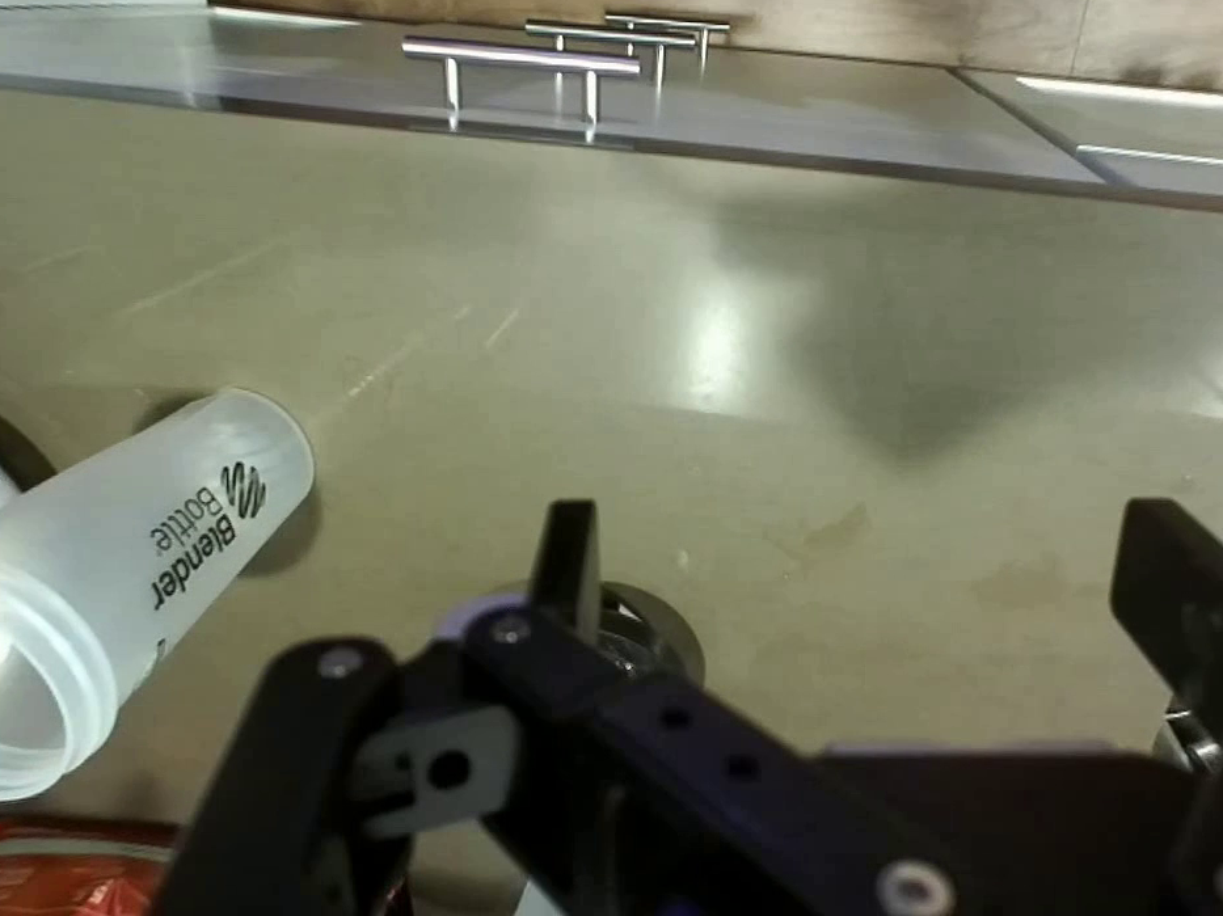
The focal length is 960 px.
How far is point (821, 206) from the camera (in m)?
0.399
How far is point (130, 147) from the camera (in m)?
0.427
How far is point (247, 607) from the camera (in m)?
0.528
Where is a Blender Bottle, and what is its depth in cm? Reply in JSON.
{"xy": [147, 535], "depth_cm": 36.4}
